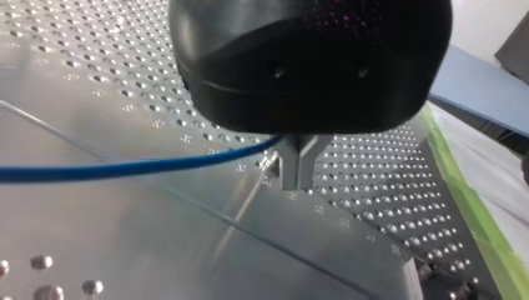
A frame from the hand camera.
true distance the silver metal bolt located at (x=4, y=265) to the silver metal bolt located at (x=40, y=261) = 0.4 in.
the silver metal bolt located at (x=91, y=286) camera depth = 5.4 in.
